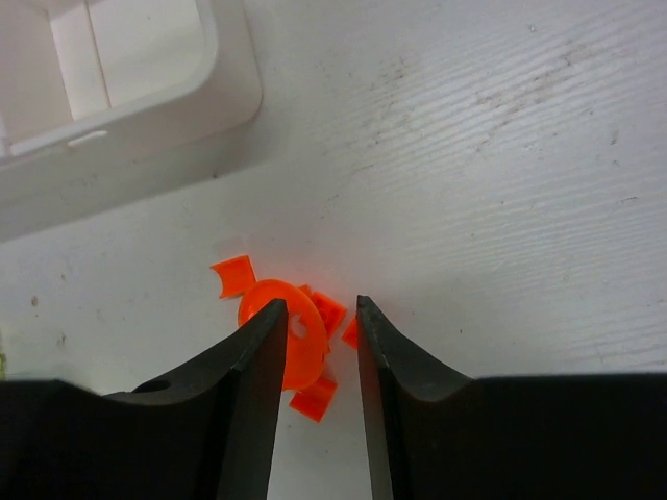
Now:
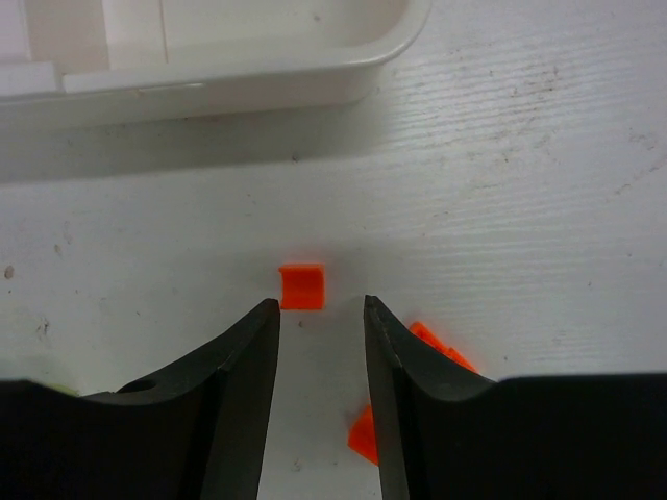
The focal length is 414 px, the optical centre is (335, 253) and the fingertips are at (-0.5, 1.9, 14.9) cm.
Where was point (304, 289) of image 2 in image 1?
[237, 278]
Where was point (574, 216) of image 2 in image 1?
[444, 177]
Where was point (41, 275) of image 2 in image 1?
[55, 299]
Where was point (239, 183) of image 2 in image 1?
[178, 203]
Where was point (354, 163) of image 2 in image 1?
[259, 169]
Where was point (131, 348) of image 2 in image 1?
[124, 347]
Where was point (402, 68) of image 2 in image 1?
[280, 86]
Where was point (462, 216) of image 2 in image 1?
[350, 196]
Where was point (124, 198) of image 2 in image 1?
[102, 230]
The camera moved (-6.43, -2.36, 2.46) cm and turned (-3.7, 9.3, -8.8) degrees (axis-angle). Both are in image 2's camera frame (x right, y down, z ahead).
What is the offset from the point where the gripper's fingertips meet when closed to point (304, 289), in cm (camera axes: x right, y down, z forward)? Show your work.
Match in image 1: (237, 278)
Lens distortion: small
With the camera's turn undone = (237, 278) rotated by (3.7, -9.3, 8.8) degrees = (162, 230)
Parallax in x = 162 - 304 = -142 px
Pixels from centre = 162 - 335 = -173 px
Depth = (focal length · move right - pixels from centre · move ahead) / parallax = (414 · (-6.43) - (-173) · 2.46) / (-142) = (-2662.02 - (-425.58)) / (-142) = -2236.44 / (-142) = 15.7 cm
Right of the camera = (x - centre x) · depth / focal length = (304 - 335) · 15.7 / 414 = -1.2 cm
Down from the camera = (y - centre y) · depth / focal length = (289 - 253) · 15.7 / 414 = 1.4 cm
From the fingertips = (right, down, depth) - fingertips = (-1.2, 1.4, 15.7) - (-0.5, 1.9, 14.9) = (-0.7, -0.5, 0.8) cm
Between the fingers? maybe
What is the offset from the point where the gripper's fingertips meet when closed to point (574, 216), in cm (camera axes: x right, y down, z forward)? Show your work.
Match in image 1: (444, 177)
Lens distortion: small
With the camera's turn undone = (444, 177) rotated by (3.7, -9.3, 8.8) degrees = (388, 164)
Parallax in x = 388 - 574 = -186 px
Pixels from centre = 388 - 335 = 53 px
Depth = (focal length · move right - pixels from centre · move ahead) / parallax = (414 · (-6.43) - 53 · 2.46) / (-186) = (-2662.02 - 130.38) / (-186) = -2792.4 / (-186) = 15.0 cm
Right of the camera ≈ 8.8 cm
Down from the camera ≈ -1.4 cm
From the fingertips = (right, down, depth) - fingertips = (8.8, -1.4, 15.0) - (-0.5, 1.9, 14.9) = (9.3, -3.3, 0.1) cm
Between the fingers? no
